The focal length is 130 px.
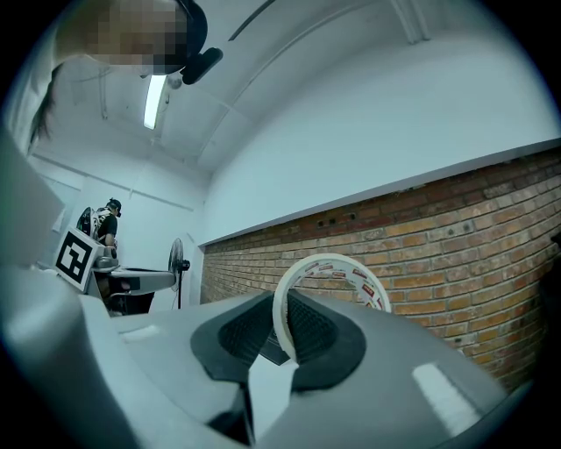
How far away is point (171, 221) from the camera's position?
7.411 ft

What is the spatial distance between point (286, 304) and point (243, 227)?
117.8cm

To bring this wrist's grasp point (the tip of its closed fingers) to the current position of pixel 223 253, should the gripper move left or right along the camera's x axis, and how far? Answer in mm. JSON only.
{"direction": "left", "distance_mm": 800}

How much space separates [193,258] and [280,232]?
2.286 metres

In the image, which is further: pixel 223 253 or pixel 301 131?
pixel 223 253

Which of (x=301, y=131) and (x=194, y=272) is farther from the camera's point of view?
(x=194, y=272)

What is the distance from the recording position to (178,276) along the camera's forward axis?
177.5 cm

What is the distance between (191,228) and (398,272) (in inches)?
125.01

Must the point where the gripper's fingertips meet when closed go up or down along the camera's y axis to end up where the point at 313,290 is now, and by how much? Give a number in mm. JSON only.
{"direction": "down", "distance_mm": 353}

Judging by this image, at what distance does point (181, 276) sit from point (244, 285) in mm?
1341

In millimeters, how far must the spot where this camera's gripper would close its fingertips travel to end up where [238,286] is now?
1427

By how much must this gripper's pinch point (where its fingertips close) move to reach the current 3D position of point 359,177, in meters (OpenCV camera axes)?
(0.403, -0.280, 0.468)

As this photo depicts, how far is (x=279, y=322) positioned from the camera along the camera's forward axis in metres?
0.092

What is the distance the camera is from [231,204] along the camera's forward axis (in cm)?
156.8

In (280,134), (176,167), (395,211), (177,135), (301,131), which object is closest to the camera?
(395,211)

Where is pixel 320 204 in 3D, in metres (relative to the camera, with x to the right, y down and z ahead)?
(0.227, -0.104, 0.706)

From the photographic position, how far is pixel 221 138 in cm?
212.5

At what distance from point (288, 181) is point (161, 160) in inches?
124.18

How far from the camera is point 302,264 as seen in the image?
4.47 inches

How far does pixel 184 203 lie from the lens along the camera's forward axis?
2.508 meters

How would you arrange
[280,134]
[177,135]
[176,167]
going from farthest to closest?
[176,167]
[177,135]
[280,134]

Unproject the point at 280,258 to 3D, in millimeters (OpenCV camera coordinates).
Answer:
(7, 267, 1005)

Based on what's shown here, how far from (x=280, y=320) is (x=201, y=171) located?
364.9 cm

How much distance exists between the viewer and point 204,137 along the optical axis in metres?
2.158

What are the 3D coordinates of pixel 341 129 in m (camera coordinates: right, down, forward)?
(0.406, -0.615, 0.712)

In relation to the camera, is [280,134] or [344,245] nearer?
[344,245]

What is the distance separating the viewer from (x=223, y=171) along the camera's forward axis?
7.600 feet
